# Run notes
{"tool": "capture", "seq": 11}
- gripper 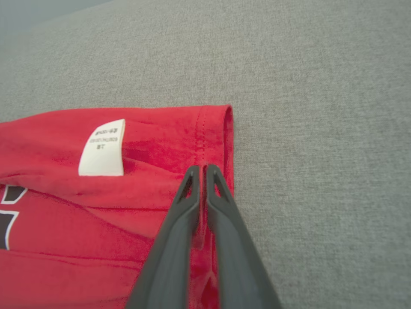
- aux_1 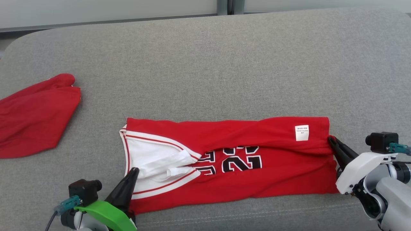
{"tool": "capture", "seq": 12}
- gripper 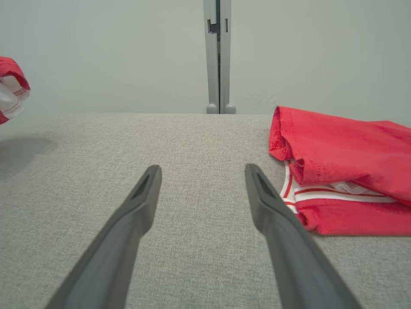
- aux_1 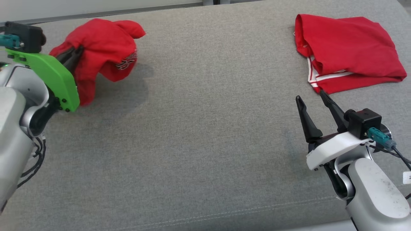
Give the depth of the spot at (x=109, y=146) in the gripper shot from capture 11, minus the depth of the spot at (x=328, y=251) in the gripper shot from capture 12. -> -0.075 meters
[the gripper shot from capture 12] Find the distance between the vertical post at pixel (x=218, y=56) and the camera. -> 0.687 meters
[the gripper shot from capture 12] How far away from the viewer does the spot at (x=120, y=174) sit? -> 0.277 meters
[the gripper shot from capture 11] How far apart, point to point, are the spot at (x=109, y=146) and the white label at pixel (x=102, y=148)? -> 0.004 meters
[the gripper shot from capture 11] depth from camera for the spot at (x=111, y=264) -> 0.115 meters
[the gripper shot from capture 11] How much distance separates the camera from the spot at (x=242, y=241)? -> 0.066 meters
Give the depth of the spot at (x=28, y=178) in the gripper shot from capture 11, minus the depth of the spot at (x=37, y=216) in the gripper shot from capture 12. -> -0.095 meters
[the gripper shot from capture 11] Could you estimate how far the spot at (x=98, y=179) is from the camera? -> 0.120 meters
